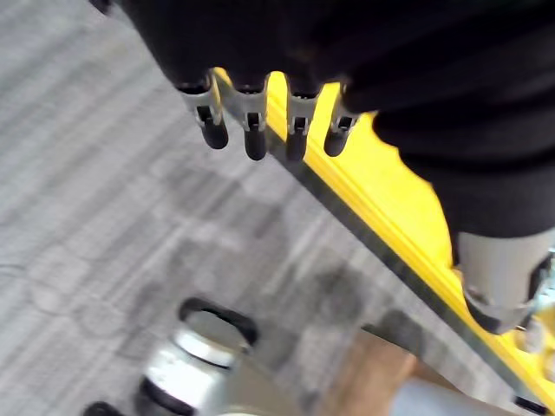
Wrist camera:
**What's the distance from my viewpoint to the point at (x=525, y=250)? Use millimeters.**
76

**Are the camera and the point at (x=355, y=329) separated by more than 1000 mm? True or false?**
false

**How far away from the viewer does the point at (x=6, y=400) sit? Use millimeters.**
489

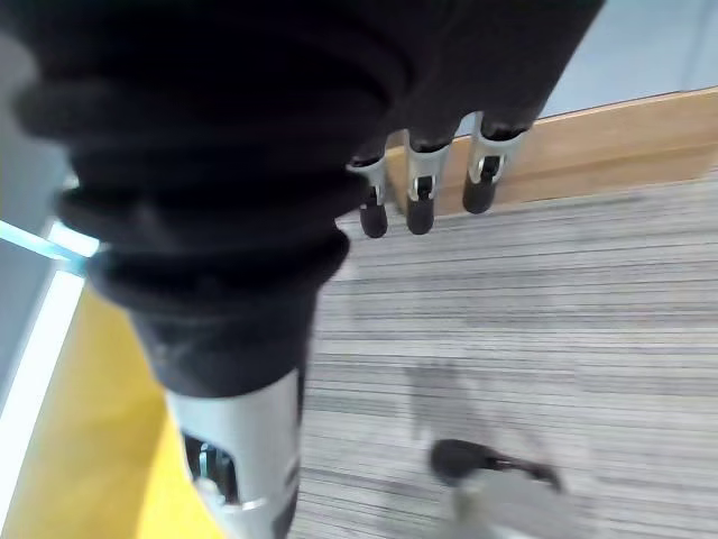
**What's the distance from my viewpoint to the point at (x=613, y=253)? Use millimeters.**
581

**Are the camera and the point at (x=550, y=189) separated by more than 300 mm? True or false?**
true

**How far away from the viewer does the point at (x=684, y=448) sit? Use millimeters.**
478

